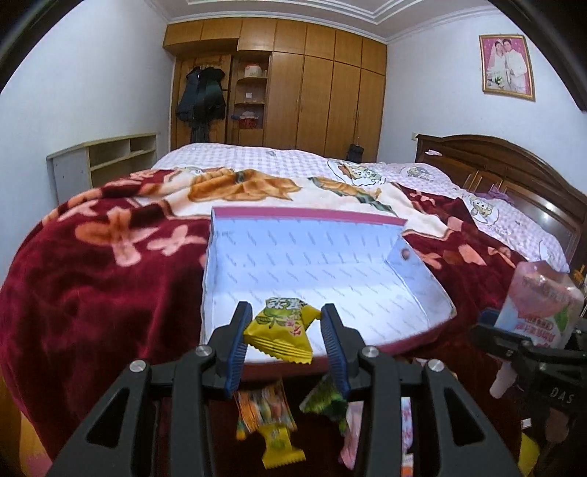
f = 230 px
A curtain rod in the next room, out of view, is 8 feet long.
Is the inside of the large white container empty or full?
Empty
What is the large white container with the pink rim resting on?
It is resting on a patterned blanket on the bed.
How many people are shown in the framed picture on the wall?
Two people
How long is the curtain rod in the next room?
8 feet
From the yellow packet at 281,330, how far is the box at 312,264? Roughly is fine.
9 inches
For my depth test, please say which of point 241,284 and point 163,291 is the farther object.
point 241,284
